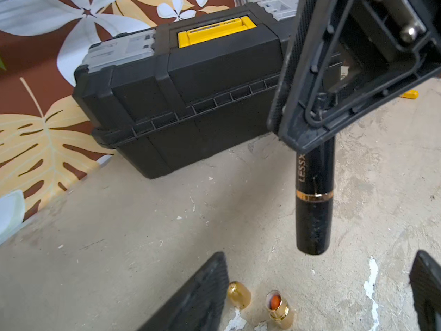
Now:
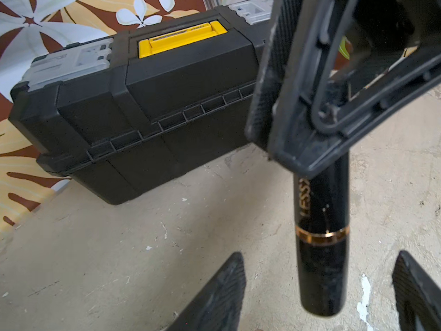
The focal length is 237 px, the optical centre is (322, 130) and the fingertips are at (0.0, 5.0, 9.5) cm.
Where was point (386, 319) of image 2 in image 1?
[391, 298]
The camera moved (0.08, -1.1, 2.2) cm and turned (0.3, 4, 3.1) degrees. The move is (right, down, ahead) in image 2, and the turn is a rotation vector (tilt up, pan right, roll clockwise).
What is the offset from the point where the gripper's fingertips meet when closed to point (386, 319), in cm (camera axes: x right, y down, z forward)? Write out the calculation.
Match in image 1: (391, 298)
Lens distortion: small
With the camera's turn undone = (391, 298) rotated by (-0.3, -4, -3.1) degrees = (382, 293)
Parallax in y = 293 - 319 = -26 px
Pixels from centre = 293 - 130 = 163 px
Depth = (focal length * move down - pixels from centre * move ahead) / parallax = (237 * (-1.1) - 163 * 2.2) / (-26) = (-260.7 - 358.6) / (-26) = -619.3 / (-26) = 23.8 cm
Right of the camera ≈ 6.5 cm
Down from the camera ≈ 17.8 cm
From the fingertips = (right, down, depth) - fingertips = (6.5, 17.8, 23.8) - (0.0, 5.0, 9.5) = (6.5, 12.8, 14.3) cm
Would closing now pinch that exact spot? no
